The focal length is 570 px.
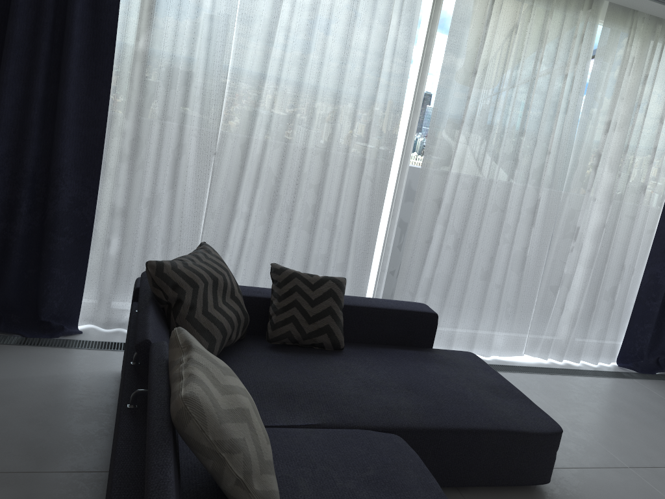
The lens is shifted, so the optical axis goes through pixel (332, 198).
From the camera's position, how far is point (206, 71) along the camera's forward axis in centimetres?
322

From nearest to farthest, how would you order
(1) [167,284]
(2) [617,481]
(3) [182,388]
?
(3) [182,388]
(1) [167,284]
(2) [617,481]

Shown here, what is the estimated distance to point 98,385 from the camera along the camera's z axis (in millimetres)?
2724

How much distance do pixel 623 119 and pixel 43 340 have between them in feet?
13.1

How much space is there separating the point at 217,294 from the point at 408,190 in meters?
1.81

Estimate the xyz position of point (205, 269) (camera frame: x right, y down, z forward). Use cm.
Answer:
(-55, 31, 250)

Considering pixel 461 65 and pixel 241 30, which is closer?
pixel 241 30

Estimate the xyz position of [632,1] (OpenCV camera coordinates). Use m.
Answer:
(1.93, -1.27, 3.70)

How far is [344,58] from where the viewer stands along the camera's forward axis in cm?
341

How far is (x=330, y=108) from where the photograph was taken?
3.47 meters

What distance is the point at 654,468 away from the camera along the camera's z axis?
9.71 feet

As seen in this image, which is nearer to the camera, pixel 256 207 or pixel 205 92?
pixel 205 92

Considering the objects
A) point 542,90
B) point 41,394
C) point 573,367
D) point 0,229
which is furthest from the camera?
point 573,367

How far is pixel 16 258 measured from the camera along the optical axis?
121 inches

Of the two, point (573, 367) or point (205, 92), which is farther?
point (573, 367)

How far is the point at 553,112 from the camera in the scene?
3.86 meters

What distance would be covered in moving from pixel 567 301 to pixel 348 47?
2.49 m

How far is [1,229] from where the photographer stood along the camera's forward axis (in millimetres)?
3042

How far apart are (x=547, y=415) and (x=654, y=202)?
239 centimetres

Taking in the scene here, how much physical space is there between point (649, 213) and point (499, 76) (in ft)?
5.64

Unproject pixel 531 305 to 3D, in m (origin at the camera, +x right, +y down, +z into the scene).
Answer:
(1.43, 0.77, 4.12)

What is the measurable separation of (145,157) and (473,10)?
7.23ft

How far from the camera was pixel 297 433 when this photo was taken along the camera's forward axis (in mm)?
2062
